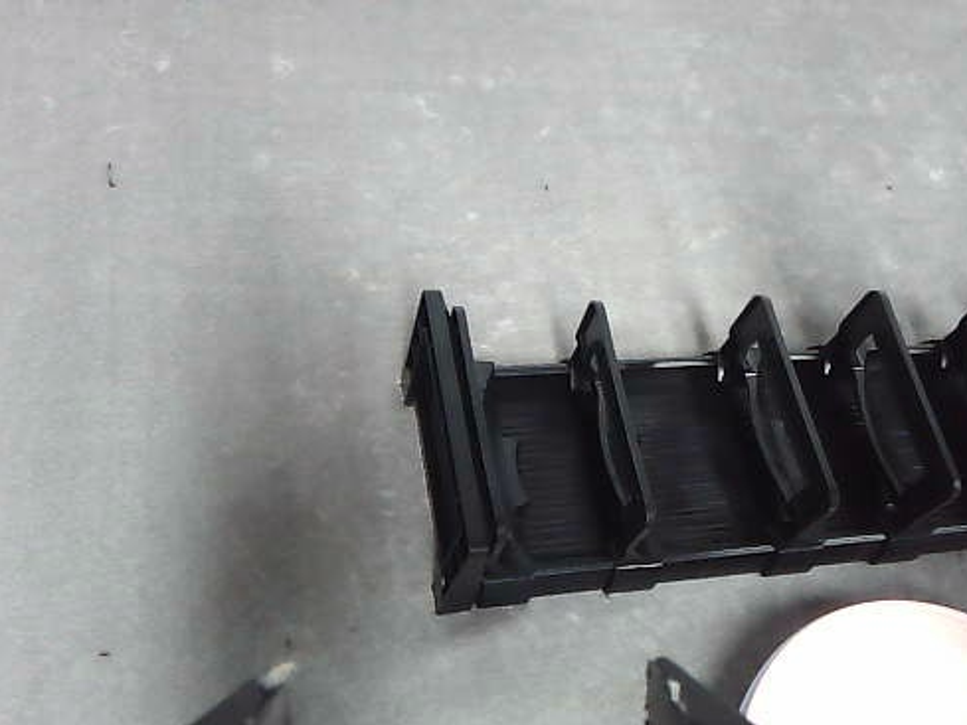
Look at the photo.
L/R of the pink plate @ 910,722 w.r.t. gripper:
right
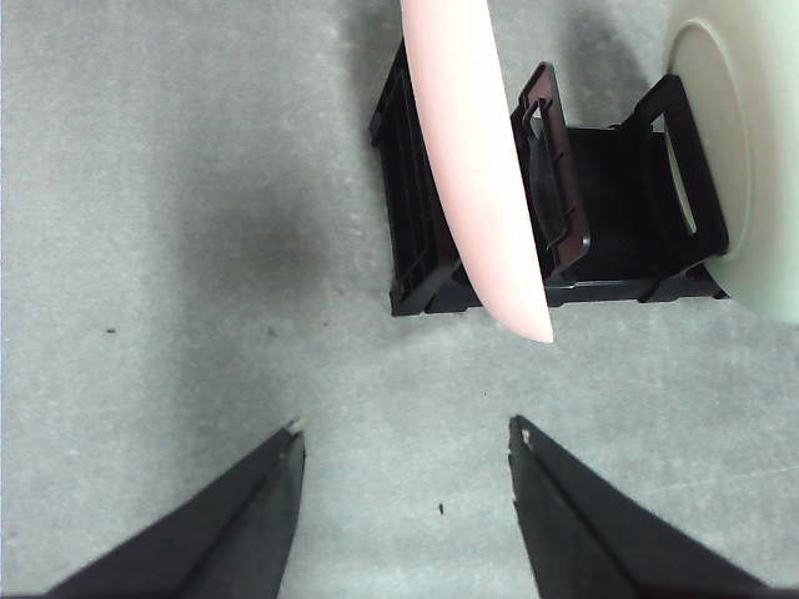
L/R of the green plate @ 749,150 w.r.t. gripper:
right
